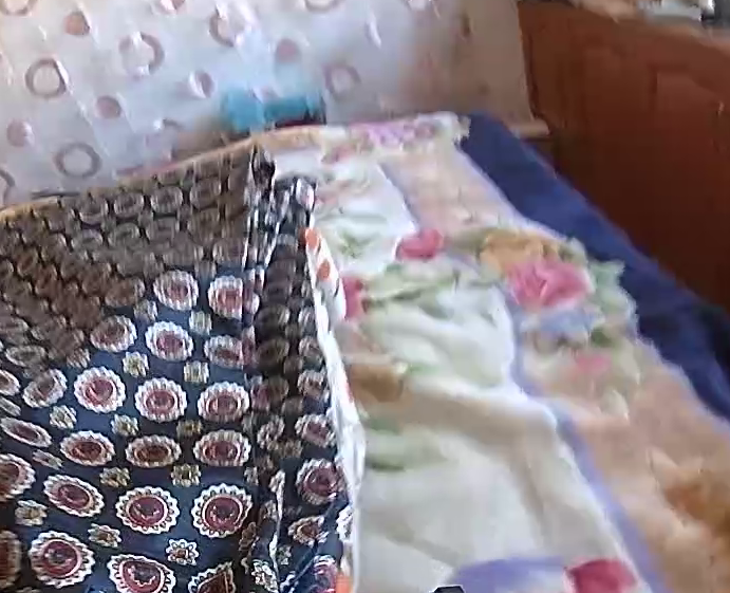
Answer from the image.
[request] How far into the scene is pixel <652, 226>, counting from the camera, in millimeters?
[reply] 1581 millimeters
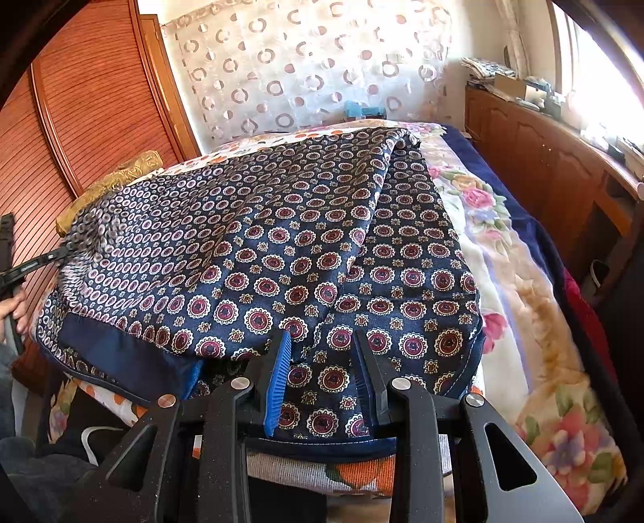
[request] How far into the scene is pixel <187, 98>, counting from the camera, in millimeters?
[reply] 1635 millimeters
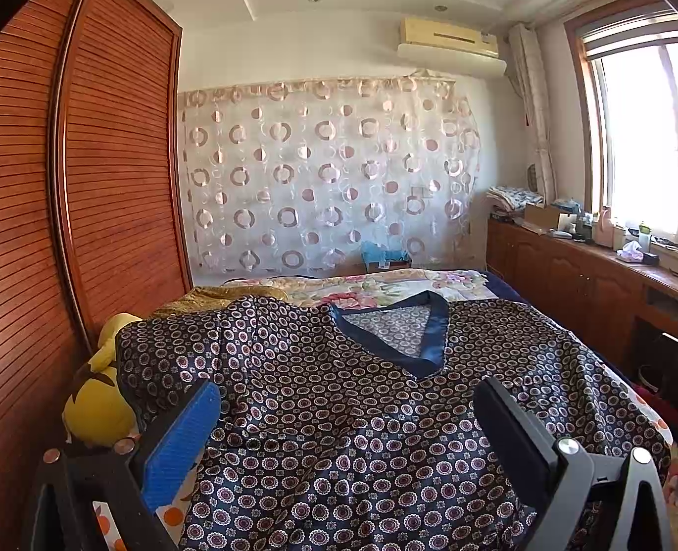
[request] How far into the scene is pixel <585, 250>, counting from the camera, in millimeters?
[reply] 1226 millimeters
